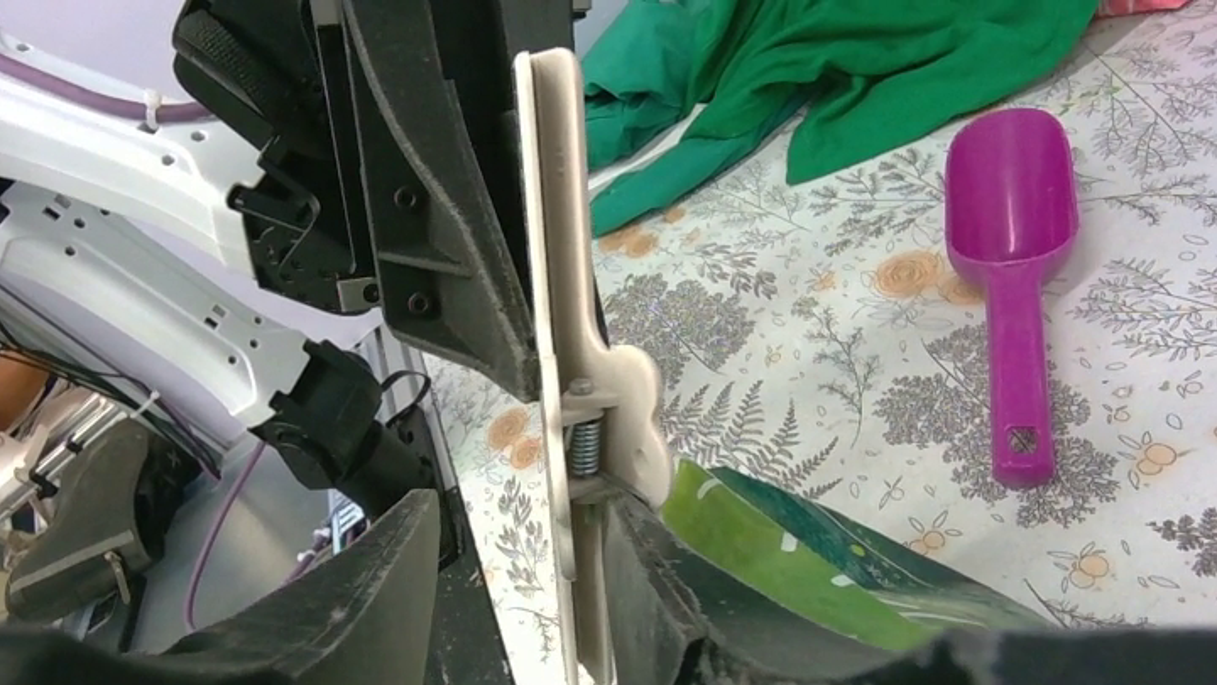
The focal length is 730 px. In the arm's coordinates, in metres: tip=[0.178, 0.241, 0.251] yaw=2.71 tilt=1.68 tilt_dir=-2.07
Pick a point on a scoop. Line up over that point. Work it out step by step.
Scoop: at (1011, 202)
Going straight down, the gripper lands at: (562, 544)
Gap right in the image ≈ 0.182 m
Gap up in the image ≈ 0.276 m
Image right, in the arm's axes = (cos(yaw), sin(yaw)) = (cos(2.71), sin(2.71)) = (-0.908, 0.418)
Image up, in the arm's axes = (-sin(yaw), cos(yaw)) = (-0.418, -0.908)
Move = gap right · image right + gap up · image up = 0.182 · (-0.908, 0.418) + 0.276 · (-0.418, -0.908) = (-0.281, -0.175) m
New position = tip + move = (0.178, 0.241) + (-0.281, -0.175) = (-0.103, 0.066) m
Distance to move = √((-0.281)² + (-0.175)²) = 0.331 m
Lined up already (within 0.02 m)? 0.331 ≥ 0.02, so no
